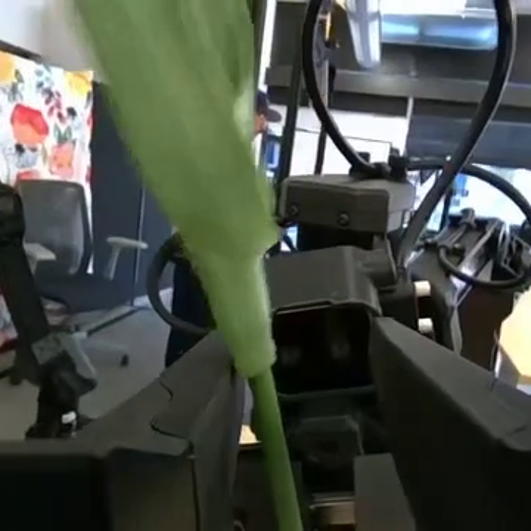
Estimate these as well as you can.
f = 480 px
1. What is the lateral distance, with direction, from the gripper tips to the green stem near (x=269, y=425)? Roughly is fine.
0.01 meters to the left
